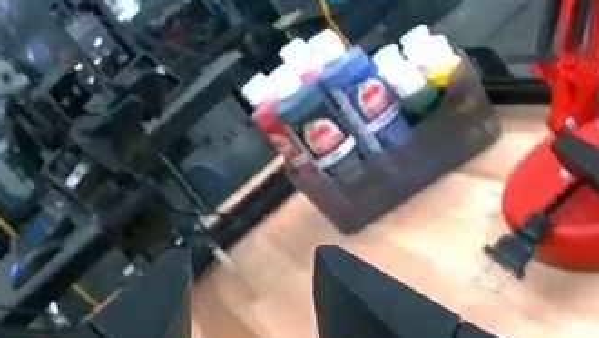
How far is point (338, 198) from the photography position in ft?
1.867

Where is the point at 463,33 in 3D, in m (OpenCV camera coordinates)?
(0.931, -0.785, 3.600)

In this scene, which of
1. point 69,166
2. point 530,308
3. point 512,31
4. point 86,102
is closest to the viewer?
point 530,308

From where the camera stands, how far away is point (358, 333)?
0.281ft

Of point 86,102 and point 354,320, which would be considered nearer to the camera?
point 354,320

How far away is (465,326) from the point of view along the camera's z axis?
0.078m

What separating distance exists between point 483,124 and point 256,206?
0.326 metres

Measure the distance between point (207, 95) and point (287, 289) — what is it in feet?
2.309

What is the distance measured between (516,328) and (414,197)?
0.713 ft

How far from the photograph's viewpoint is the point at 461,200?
517 millimetres

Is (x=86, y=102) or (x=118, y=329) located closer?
(x=118, y=329)

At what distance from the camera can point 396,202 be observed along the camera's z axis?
57.4cm

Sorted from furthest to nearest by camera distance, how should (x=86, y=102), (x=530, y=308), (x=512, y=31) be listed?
(x=512, y=31) > (x=86, y=102) > (x=530, y=308)

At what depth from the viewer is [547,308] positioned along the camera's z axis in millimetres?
367

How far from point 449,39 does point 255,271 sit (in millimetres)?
3307

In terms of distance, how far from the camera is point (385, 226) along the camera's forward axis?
561 mm

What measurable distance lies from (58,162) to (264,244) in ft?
0.893

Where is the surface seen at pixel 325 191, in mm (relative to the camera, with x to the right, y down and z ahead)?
(23, 21, 569)

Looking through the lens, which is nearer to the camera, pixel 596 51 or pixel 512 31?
pixel 596 51

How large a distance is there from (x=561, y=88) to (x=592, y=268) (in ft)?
0.357

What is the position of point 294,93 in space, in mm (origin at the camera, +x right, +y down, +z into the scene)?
(-6, -69, 546)

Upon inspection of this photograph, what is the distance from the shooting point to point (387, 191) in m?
0.568

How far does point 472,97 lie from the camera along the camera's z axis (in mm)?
552
